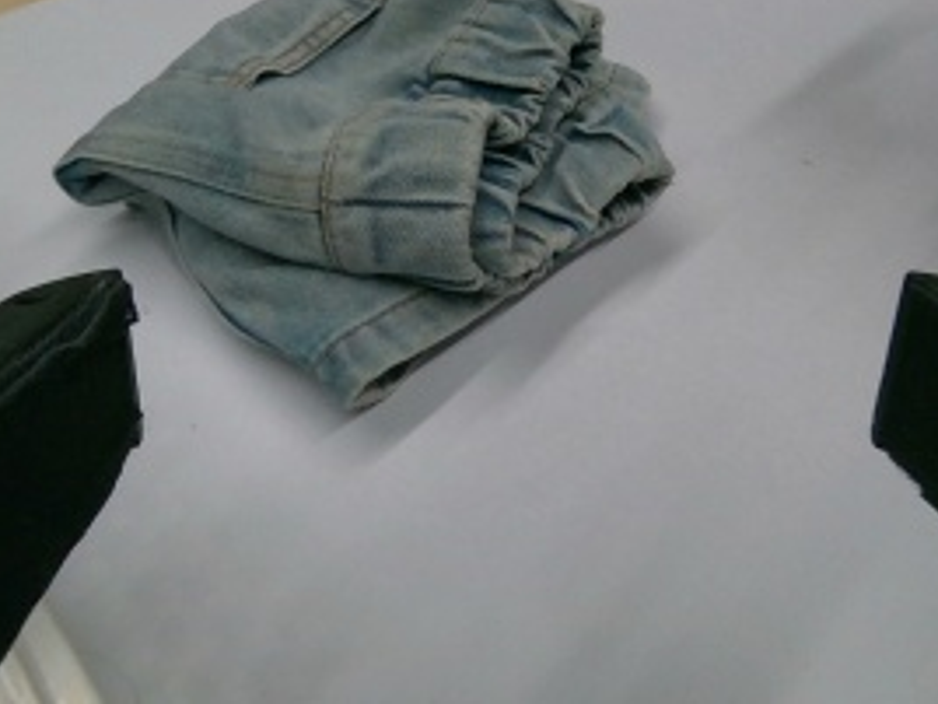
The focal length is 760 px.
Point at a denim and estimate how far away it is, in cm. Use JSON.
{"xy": [407, 159], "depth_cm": 21.8}
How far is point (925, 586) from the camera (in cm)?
19.3
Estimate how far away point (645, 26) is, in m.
0.395
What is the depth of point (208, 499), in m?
0.210
